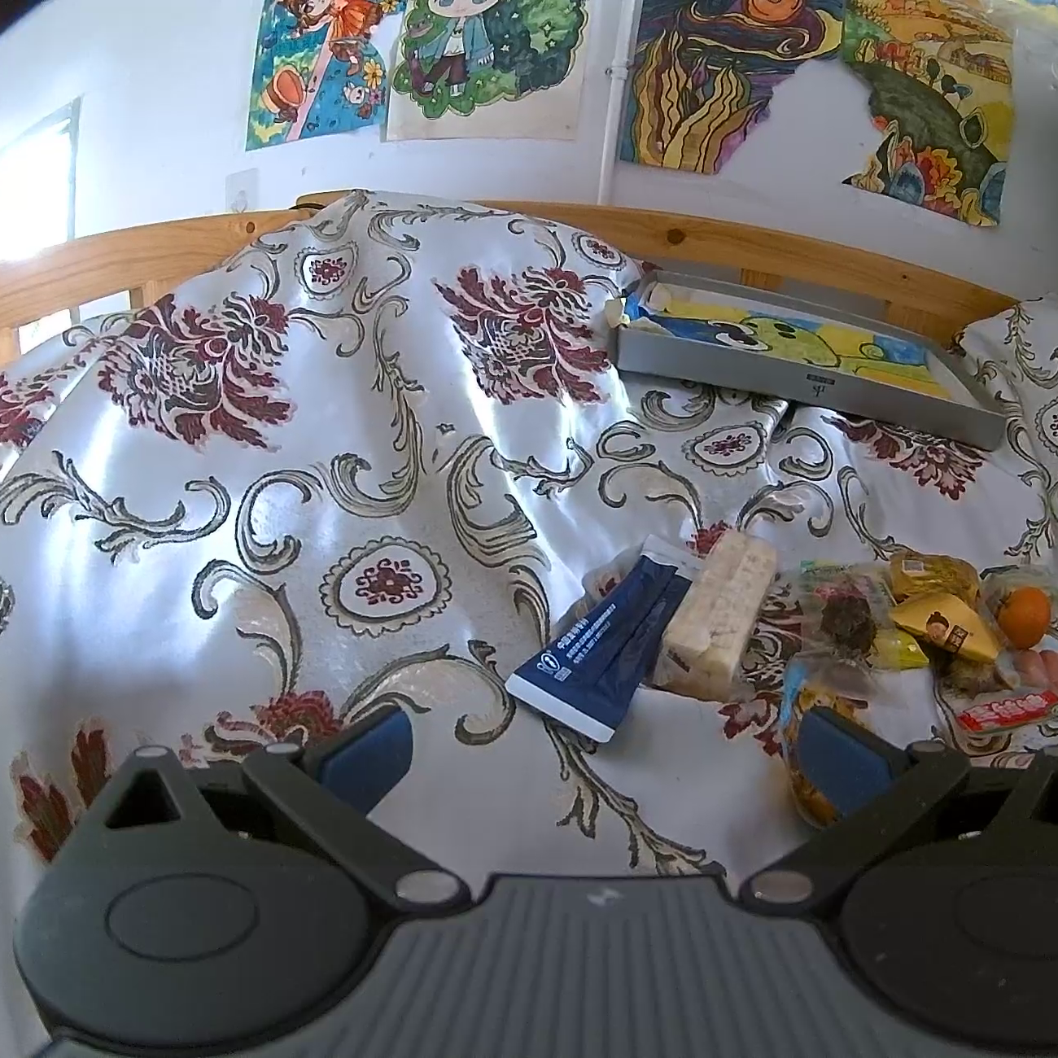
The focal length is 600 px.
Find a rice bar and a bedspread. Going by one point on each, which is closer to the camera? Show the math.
Rice bar: at (706, 637), depth ~ 25.4 cm
Bedspread: at (290, 497), depth ~ 28.5 cm
Compare the depths: 25.4 < 28.5
Closer to the camera: rice bar
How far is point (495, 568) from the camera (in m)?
0.29
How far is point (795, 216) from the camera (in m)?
0.65
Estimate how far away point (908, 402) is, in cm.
44.2
